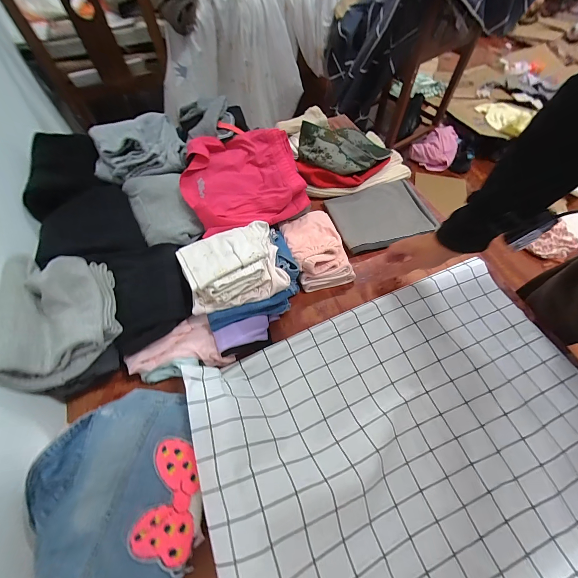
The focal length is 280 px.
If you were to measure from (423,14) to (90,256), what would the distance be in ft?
3.73

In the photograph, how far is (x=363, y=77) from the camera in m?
0.98

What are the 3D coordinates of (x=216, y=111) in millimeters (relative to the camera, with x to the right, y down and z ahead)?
(-175, -427, 673)

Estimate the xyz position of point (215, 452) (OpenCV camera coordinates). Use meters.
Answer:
(-0.101, 0.226, 0.387)

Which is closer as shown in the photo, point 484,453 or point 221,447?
point 221,447

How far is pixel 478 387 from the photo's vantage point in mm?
486

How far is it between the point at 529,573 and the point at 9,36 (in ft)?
5.53

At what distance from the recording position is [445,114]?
128.1cm

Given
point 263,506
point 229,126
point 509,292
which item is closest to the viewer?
point 263,506

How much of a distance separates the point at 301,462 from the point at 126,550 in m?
0.24

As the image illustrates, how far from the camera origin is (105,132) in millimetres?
653

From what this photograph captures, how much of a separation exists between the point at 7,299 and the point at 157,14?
1.05 metres

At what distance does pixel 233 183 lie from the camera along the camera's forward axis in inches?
24.34

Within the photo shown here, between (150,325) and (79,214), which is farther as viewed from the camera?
(79,214)

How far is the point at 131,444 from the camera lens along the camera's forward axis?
40.2 cm

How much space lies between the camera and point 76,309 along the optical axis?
478mm

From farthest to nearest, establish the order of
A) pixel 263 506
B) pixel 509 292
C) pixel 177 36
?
pixel 177 36
pixel 509 292
pixel 263 506

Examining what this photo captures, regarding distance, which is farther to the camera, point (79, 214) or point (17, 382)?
point (79, 214)

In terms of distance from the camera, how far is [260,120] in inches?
44.57

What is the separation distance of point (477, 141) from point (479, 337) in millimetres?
1101

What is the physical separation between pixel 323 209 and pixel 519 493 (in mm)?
644

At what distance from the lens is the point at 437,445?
0.46 metres

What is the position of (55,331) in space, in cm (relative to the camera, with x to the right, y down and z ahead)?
(-38.4, 6.9, 46.2)
